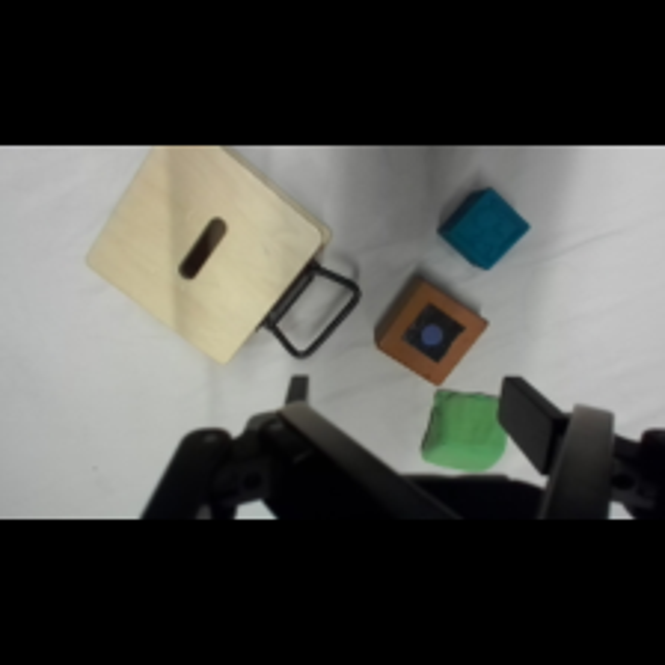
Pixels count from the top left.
> Can you tell me which is farther away, the blue-teal block at 482,227 or the green triangle at 464,431?
(A) the blue-teal block (B) the green triangle
B
> Tell me the distance from the viewpoint to the surface at 206,345.
(A) 16.3 centimeters (B) 32.8 centimeters (C) 66.1 centimeters (D) 133.3 centimeters
B
> Work out how far the surface at 488,411 is from the camera's viewpoint.
(A) 42.5 centimeters (B) 22.1 centimeters (C) 6.0 centimeters (D) 11.5 centimeters
A
> Is the surface at 538,161 farther from the camera than the surface at 78,351, or is it the other way around?
(A) the surface at 538,161 (B) the surface at 78,351
B
> what depth is the surface at 46,292 at
(A) 10.6 centimeters (B) 21.3 centimeters (C) 5.2 centimeters (D) 43.0 centimeters
D
> depth from camera for the surface at 265,322
(A) 61.4 centimeters (B) 37.1 centimeters
B
